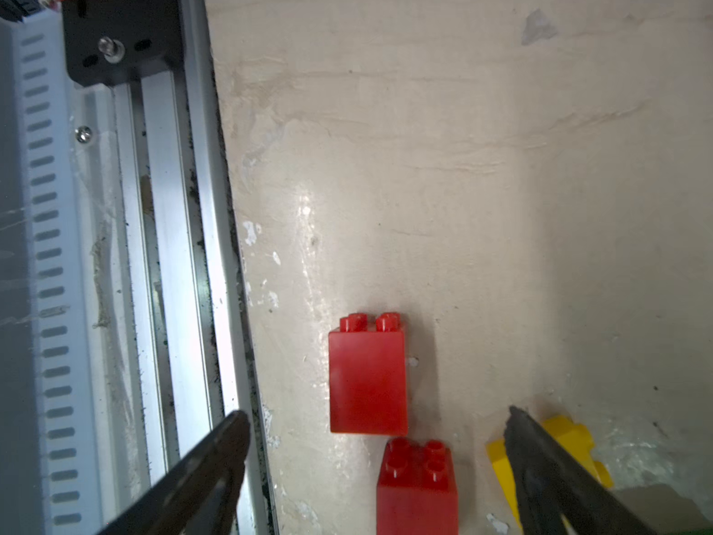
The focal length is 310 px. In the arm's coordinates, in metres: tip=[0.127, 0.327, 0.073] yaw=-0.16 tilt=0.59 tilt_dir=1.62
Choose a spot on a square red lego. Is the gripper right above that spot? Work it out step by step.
Square red lego: pixel (366, 351)
Spot straight below the gripper: (385, 396)
Gap right in the picture ≈ -0.009 m
Gap up in the picture ≈ 0.016 m
Picture right, in the arm's axes = (cos(yaw), sin(yaw)) = (cos(-0.16), sin(-0.16)) = (0.987, -0.159)
Picture up, in the arm's axes = (-sin(yaw), cos(yaw)) = (0.159, 0.987)
Move = gap right × picture right + gap up × picture up = -0.009 × (0.987, -0.159) + 0.016 × (0.159, 0.987) = (-0.006, 0.017) m
New position = tip + move = (0.127, 0.327) + (-0.006, 0.017) = (0.121, 0.344) m
Length of the move = √((-0.006)² + 0.017²) = 0.018 m
Lined up (within 0.02 m)? 0.018 < 0.02, so yes
